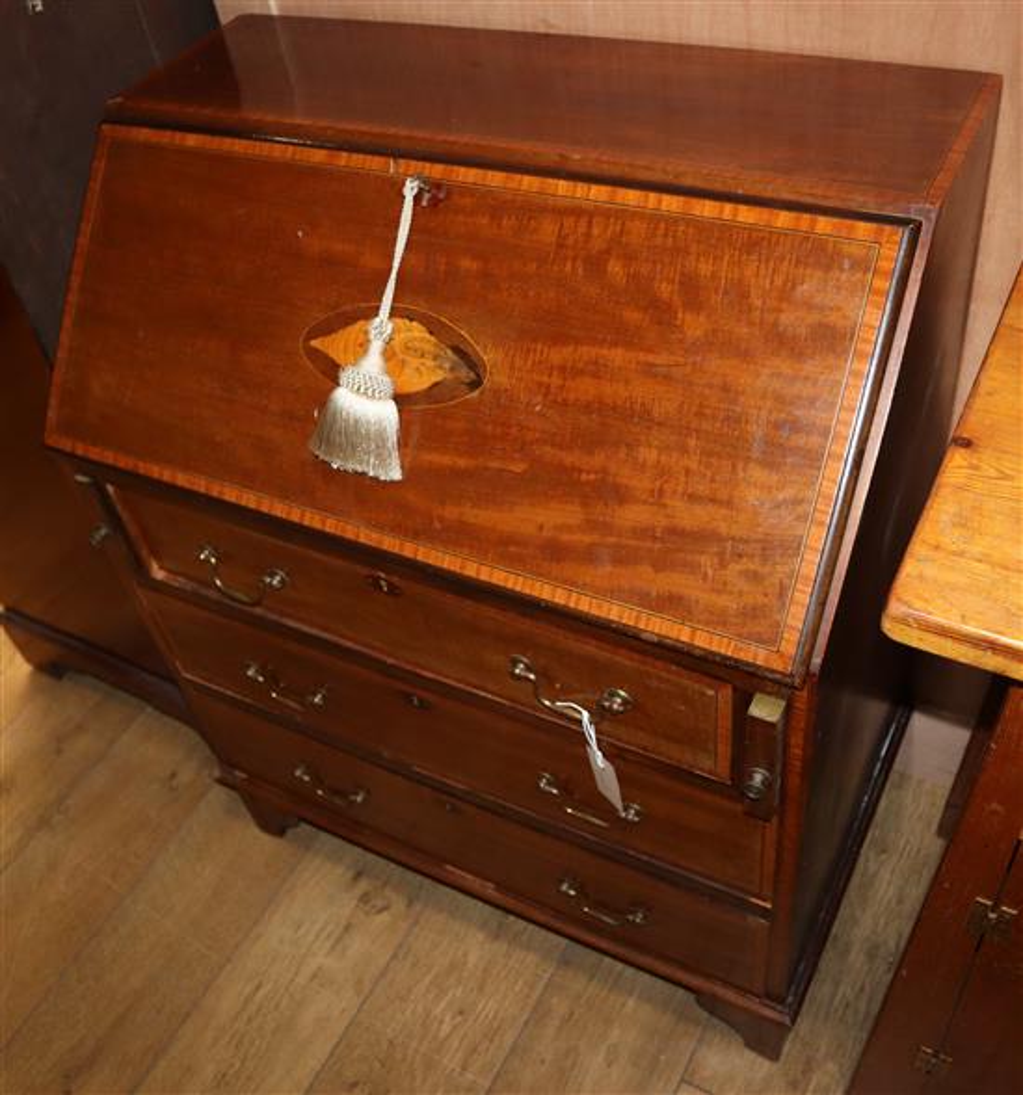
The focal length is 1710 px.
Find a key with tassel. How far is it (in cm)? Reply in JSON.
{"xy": [369, 383], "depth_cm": 149.7}
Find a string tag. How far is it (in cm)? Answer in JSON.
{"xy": [597, 759], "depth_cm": 155.6}
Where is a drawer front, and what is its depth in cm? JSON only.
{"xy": [477, 750], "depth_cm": 176.2}
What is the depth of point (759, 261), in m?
1.391
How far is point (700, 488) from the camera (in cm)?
140.6
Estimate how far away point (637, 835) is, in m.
1.724
